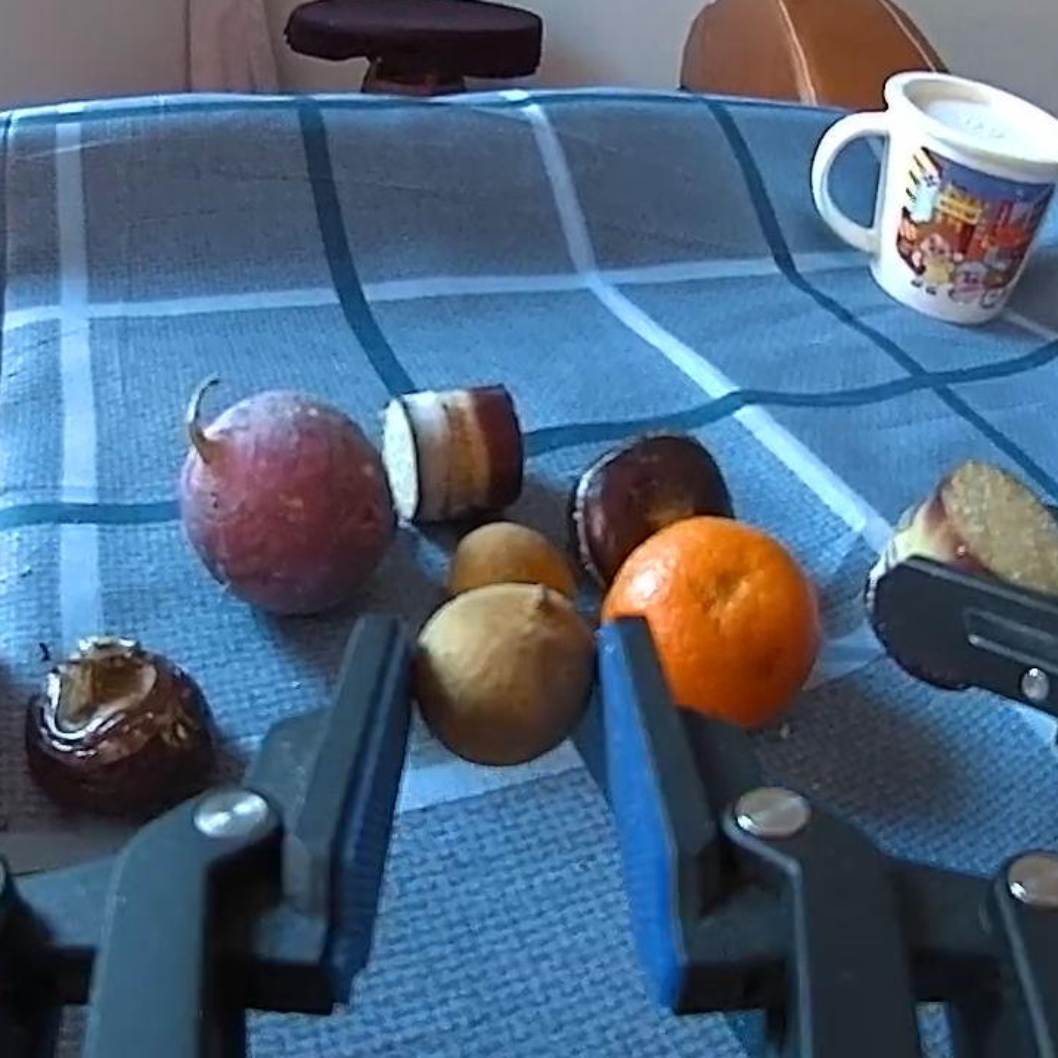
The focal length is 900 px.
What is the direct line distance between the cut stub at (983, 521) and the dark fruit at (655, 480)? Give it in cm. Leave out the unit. 8.8
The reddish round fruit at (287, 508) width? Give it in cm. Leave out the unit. 4.9
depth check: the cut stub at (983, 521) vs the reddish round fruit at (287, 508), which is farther reddish round fruit
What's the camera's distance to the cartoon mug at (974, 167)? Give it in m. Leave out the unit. 0.339
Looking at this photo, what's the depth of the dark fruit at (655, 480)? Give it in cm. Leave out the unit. 21.8
